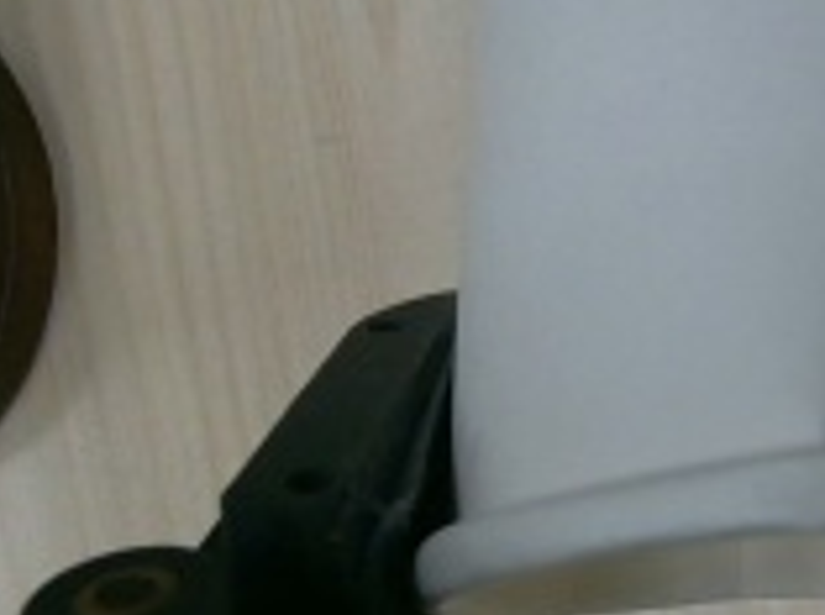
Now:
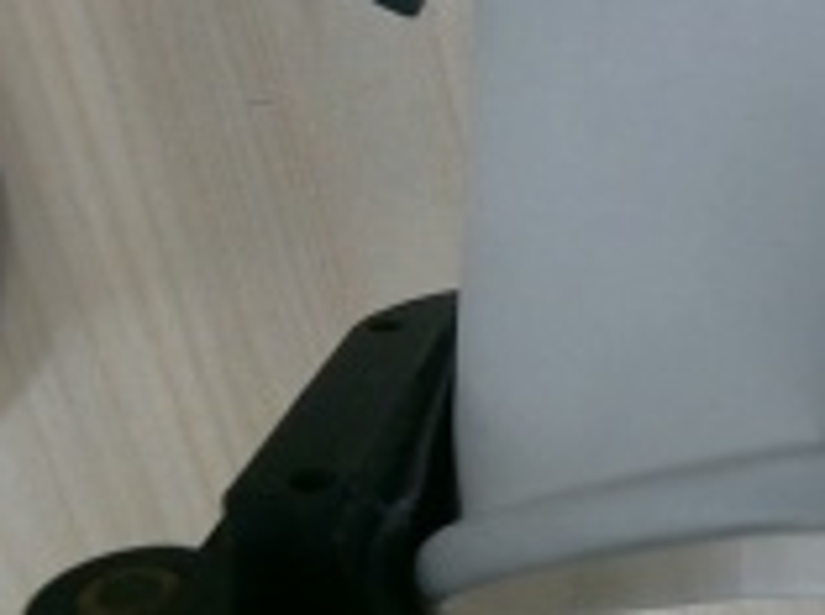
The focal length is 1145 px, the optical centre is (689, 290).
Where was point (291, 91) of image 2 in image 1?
[359, 131]
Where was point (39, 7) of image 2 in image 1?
[135, 45]
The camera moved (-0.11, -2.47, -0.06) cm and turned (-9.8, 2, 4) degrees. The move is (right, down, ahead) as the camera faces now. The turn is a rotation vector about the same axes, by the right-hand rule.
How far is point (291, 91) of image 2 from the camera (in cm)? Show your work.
Match in image 1: (359, 131)
Lens distortion: small
With the camera's turn undone = (359, 131) rotated by (9.8, -2, -4) degrees = (284, -52)
Parallax in y = -52 − 91 = -143 px
Pixels from centre = -52 − 290 = -342 px
Depth = (focal length × move down − pixels from centre × move ahead) / parallax = (1145 × (-2.47) − (-342) × (-0.06)) / (-143) = (-2828.15 − 20.52) / (-143) = -2848.67 / (-143) = 19.9 cm
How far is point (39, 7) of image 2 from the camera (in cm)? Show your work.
Match in image 1: (135, 45)
Lens distortion: small
With the camera's turn undone = (135, 45) rotated by (9.8, -2, -4) degrees = (31, -132)
Parallax in y = -132 − 7 = -139 px
Pixels from centre = -132 − 290 = -422 px
Depth = (focal length × move down − pixels from centre × move ahead) / parallax = (1145 × (-2.47) − (-422) × (-0.06)) / (-139) = (-2828.15 − 25.32) / (-139) = -2853.47 / (-139) = 20.5 cm
